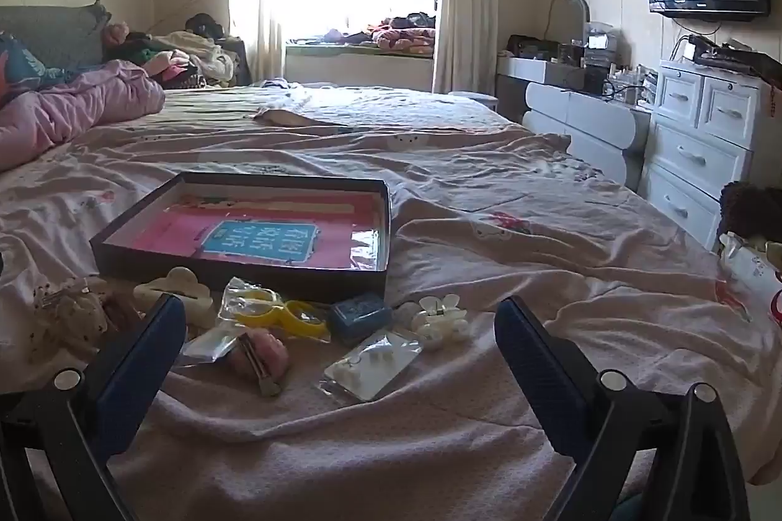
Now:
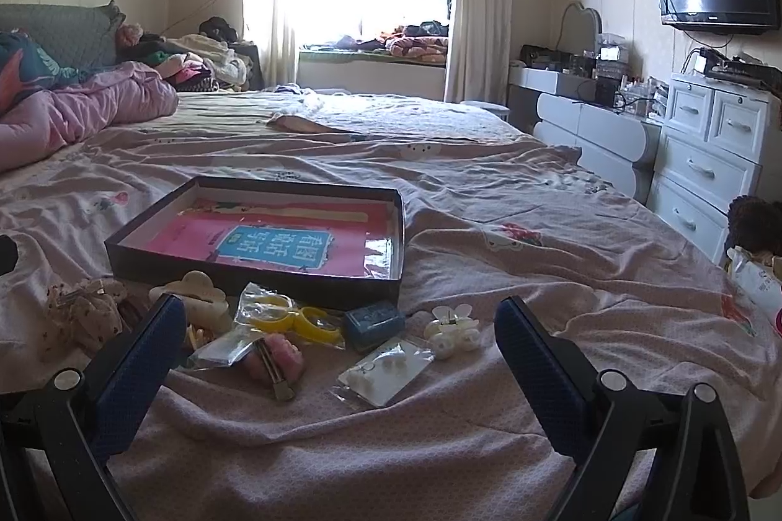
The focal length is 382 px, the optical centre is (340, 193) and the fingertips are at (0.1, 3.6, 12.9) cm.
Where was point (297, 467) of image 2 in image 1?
[283, 464]
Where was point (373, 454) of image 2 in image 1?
[360, 450]
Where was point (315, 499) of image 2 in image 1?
[302, 496]
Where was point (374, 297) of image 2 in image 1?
[360, 289]
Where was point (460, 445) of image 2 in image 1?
[449, 438]
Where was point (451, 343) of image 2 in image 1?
[439, 334]
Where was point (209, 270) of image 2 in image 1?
[193, 266]
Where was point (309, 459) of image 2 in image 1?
[295, 456]
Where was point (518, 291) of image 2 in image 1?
[510, 282]
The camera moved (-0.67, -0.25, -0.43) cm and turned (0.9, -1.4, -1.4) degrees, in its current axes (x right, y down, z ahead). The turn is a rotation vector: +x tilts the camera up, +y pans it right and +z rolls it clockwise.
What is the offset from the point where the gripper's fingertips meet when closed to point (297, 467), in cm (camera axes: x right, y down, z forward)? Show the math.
Match in image 1: (283, 464)
Lens distortion: too large to triangulate
Depth ~ 16.5 cm
Right of the camera ~ -2.3 cm
Down from the camera ~ 14.7 cm
Offset = (right, down, depth) - fingertips = (-2.3, 14.7, 16.5) - (0.1, 3.6, 12.9) = (-2.4, 11.1, 3.6) cm
Between the fingers? no
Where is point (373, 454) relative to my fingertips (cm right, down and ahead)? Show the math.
Match in image 1: (360, 450)
Lens distortion: too large to triangulate
Depth ~ 17.4 cm
Right of the camera ~ 1.9 cm
Down from the camera ~ 14.4 cm
Offset = (right, down, depth) - fingertips = (1.9, 14.4, 17.4) - (0.1, 3.6, 12.9) = (1.8, 10.8, 4.5) cm
Between the fingers? no
